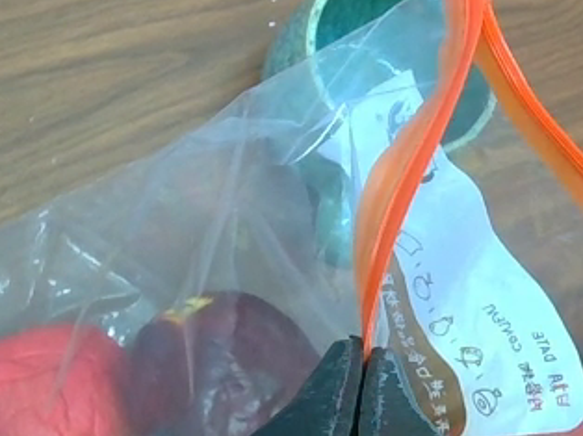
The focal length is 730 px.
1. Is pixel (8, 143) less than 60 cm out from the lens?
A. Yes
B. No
A
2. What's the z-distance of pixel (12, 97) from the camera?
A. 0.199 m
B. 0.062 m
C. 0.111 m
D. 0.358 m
D
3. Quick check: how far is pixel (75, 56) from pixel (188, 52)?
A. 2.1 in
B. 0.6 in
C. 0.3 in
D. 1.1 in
A
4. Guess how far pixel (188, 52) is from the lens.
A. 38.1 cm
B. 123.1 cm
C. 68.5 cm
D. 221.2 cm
A
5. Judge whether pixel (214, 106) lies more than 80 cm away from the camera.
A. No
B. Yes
A
